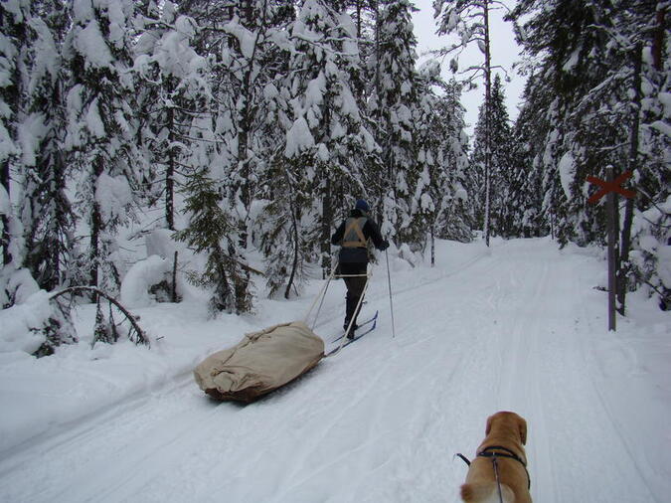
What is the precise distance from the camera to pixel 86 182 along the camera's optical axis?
942 centimetres

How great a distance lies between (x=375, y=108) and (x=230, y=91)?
6.42m

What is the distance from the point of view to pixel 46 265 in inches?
424

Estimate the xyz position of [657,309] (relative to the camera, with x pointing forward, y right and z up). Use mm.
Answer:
(8047, 6713, -1212)

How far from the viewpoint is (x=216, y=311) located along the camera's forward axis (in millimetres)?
7852

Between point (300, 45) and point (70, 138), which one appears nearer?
point (70, 138)

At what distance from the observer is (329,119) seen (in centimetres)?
1241

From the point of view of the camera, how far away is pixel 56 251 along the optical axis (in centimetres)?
1082

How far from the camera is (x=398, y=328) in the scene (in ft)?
25.7

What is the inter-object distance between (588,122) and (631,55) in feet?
4.85

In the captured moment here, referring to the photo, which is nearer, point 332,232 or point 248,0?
point 248,0

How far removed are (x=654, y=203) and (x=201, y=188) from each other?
889 cm

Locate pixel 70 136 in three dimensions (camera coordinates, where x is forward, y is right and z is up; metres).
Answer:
(9.34, -6.42, 2.78)

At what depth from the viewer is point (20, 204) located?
1042 cm

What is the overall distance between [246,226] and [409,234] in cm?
945

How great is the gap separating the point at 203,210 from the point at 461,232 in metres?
29.7

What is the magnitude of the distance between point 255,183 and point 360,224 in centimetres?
596

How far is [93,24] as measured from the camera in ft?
28.8

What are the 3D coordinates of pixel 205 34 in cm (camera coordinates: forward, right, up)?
(1408, -475, 792)

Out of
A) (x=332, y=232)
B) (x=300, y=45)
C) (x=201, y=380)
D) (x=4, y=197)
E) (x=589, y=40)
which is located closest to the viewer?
(x=201, y=380)

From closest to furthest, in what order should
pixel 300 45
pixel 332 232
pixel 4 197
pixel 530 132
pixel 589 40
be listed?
1. pixel 4 197
2. pixel 589 40
3. pixel 300 45
4. pixel 332 232
5. pixel 530 132

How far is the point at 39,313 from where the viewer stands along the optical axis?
5.39 metres

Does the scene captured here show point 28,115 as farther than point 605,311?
Yes
